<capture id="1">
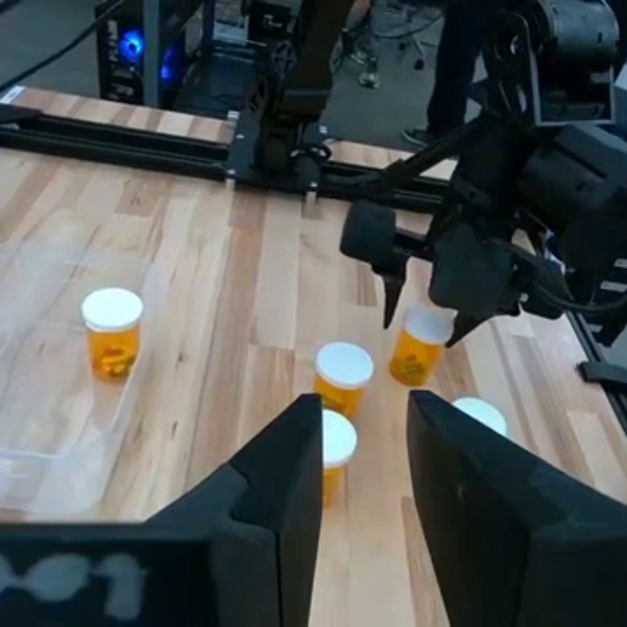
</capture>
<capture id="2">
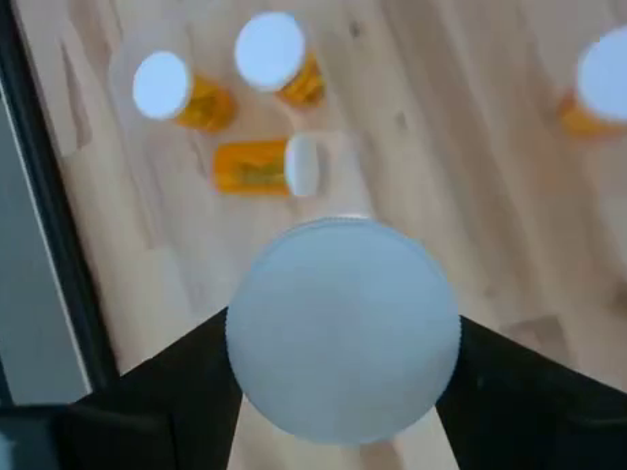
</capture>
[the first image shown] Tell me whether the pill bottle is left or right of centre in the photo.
left
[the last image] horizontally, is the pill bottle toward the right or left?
left
